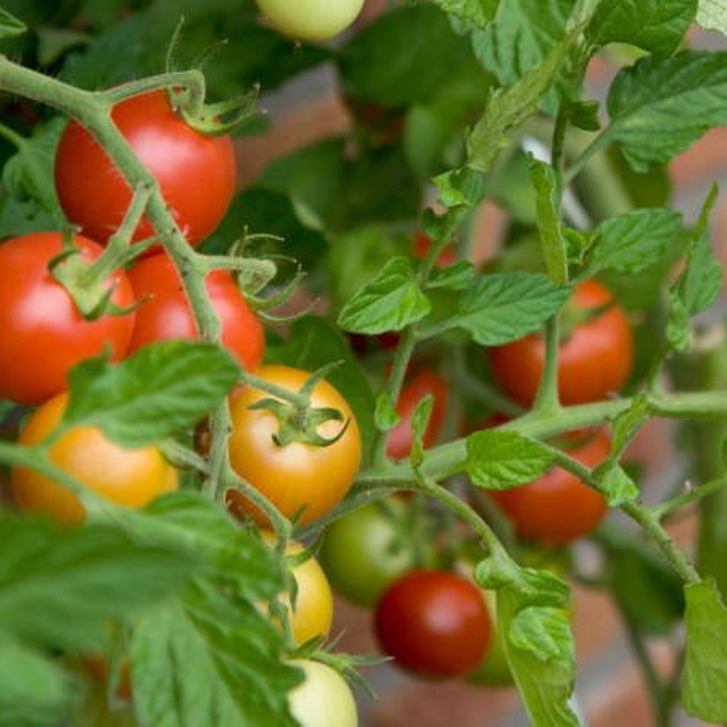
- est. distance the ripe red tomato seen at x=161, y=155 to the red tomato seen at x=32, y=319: 5 centimetres
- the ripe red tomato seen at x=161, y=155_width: 4 centimetres
